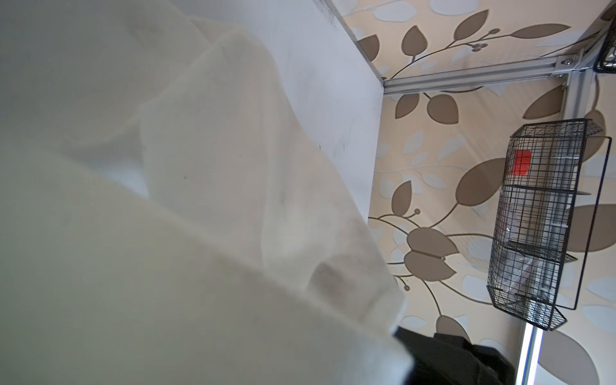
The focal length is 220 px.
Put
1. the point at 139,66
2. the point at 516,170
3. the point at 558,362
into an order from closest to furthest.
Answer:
the point at 139,66 < the point at 516,170 < the point at 558,362

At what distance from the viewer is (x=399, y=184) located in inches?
26.97

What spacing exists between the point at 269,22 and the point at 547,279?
716 mm

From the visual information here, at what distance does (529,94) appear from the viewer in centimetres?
51.5

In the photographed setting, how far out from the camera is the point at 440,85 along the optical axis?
1.979ft

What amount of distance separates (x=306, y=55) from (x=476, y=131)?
521mm

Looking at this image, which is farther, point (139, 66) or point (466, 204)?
point (466, 204)

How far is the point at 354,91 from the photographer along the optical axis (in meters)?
0.466

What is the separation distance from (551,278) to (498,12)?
50.8 centimetres

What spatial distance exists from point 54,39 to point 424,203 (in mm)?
731

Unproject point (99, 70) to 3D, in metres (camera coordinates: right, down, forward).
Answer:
(-0.139, -0.076, 0.143)

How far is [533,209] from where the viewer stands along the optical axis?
1.623 ft

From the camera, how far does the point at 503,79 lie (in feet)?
1.741

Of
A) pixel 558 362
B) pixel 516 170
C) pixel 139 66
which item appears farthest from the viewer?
pixel 558 362

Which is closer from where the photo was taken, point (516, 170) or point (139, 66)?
point (139, 66)

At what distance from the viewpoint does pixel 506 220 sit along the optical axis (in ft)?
1.591

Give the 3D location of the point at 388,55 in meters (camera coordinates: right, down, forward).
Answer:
(0.200, -0.315, 0.528)

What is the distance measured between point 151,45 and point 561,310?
82.9 centimetres

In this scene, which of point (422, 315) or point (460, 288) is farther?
point (422, 315)

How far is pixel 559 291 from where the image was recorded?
480mm

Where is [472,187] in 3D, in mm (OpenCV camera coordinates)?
(446, -11, 580)

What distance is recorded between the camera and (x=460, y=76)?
570 mm

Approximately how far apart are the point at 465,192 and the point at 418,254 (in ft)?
0.689
